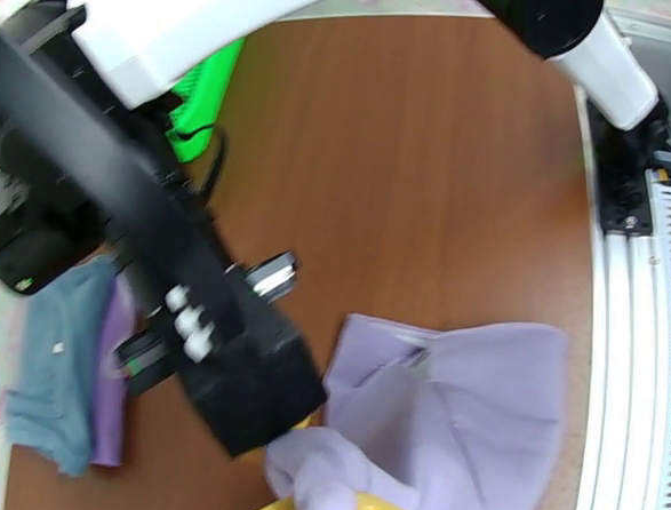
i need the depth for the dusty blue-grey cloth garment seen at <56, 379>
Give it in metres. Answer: Roughly 0.471 m.
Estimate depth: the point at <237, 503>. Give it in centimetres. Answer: I'd estimate 43.3 cm.
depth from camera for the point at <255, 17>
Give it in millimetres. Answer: It's roughly 179 mm from the lens.
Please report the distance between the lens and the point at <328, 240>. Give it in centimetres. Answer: Depth: 53.0 cm.
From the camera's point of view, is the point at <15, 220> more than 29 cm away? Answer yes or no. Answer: No.
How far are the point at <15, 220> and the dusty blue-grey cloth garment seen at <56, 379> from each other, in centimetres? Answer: Estimated: 35.5 cm.
